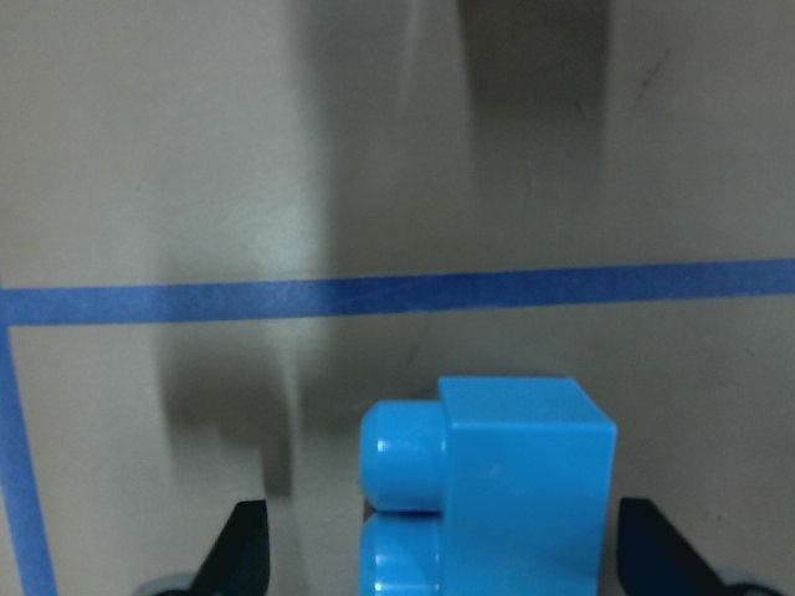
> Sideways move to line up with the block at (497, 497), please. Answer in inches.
Right: 0.3in.
